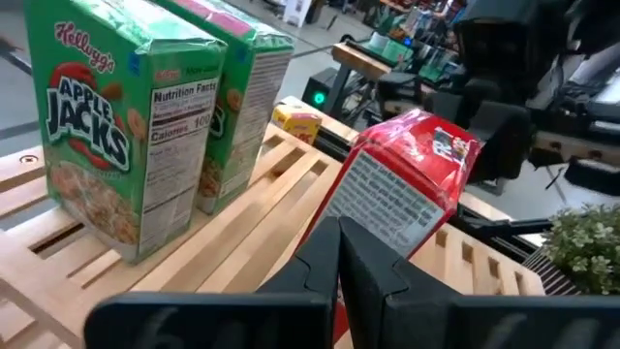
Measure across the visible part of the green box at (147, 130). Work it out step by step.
Physical size ≈ 8.2 cm
Edge pixels: (42, 130), (207, 130)
Apparent size = 207 - 42 = 165 px
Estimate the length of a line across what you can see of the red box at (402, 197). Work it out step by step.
Physical size ≈ 4.1 cm
Edge pixels: (342, 164), (445, 221)
Apparent size = √((445 - 342)² + (221 - 164)²) = 118 px
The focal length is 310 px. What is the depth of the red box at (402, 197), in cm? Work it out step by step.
Depth = focal length × physical size / apparent size = 310 × 4.1 / 118 = 10.8 cm
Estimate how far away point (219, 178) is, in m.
0.205
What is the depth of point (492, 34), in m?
0.204
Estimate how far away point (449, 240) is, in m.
0.306
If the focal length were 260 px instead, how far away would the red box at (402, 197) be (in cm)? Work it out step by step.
Depth = focal length × physical size / apparent size = 260 × 4.1 / 118 = 9.0 cm
